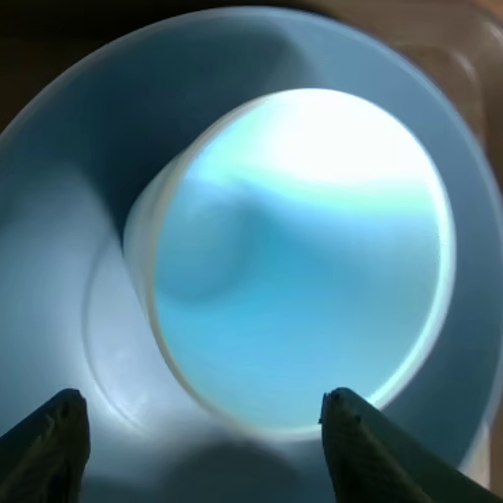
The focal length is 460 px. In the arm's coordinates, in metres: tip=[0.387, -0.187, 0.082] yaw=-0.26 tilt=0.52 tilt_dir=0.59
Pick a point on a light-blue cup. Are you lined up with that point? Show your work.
Light-blue cup: pixel (310, 252)
Going straight down, the gripper lands at: (194, 409)
Error right in the picture ≈ 0.053 m
Error up in the picture ≈ 0.030 m
Picture right, in the arm's axes = (cos(yaw), sin(yaw)) = (cos(-0.26), sin(-0.26)) = (0.966, -0.257)
Picture up, in the arm's axes = (-sin(yaw), cos(yaw)) = (0.257, 0.966)
Move = error right × picture right + error up × picture up = 0.053 × (0.966, -0.257) + 0.030 × (0.257, 0.966) = (0.059, 0.015) m
New position = tip + move = (0.387, -0.187) + (0.059, 0.015) = (0.446, -0.172) m
Distance to move = √(0.059² + 0.015²) = 0.061 m
Lined up (within 0.02 m)? 0.061 ≥ 0.02, so no
